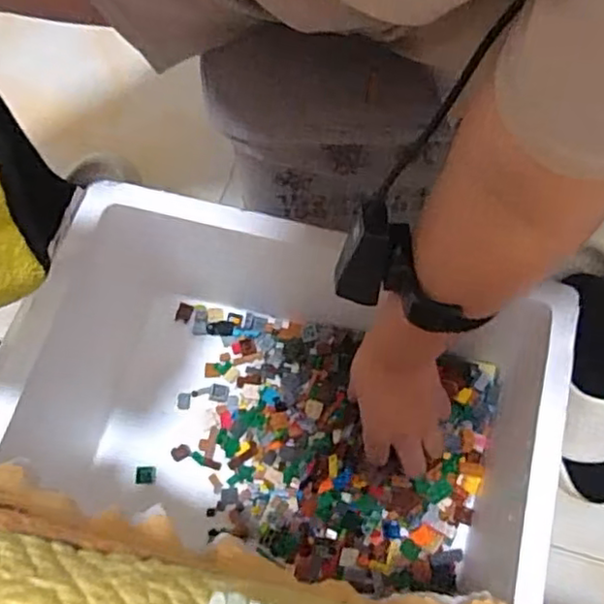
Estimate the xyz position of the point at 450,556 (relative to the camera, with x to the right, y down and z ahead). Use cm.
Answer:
(13.7, 23.6, 58.9)

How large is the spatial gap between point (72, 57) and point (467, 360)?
598 millimetres

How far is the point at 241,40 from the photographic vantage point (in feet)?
1.663

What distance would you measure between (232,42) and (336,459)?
378mm

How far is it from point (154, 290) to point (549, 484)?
42.1 cm

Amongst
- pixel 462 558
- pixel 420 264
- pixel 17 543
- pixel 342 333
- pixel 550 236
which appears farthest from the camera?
pixel 342 333

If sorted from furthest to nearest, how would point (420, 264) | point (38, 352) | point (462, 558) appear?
point (462, 558) > point (38, 352) > point (420, 264)

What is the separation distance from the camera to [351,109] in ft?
1.663

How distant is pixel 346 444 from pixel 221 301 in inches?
7.81

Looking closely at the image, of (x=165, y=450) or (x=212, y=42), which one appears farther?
(x=165, y=450)

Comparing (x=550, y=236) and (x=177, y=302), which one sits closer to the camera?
(x=550, y=236)

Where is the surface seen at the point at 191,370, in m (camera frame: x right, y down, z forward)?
(-0.113, 0.071, 0.668)

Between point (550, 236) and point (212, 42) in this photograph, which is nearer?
point (550, 236)

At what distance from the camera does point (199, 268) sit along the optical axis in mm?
621

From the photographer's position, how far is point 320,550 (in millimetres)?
592

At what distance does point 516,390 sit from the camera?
1.792 feet

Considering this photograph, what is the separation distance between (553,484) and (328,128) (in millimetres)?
313

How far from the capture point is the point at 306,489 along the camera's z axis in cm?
61.1

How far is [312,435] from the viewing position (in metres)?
0.630

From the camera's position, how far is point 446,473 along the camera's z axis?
1.982 ft

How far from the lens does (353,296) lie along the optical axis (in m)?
0.441

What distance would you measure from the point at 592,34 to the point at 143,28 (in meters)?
0.348

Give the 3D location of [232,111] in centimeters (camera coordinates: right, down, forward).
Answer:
(-5.4, -14.8, 50.8)
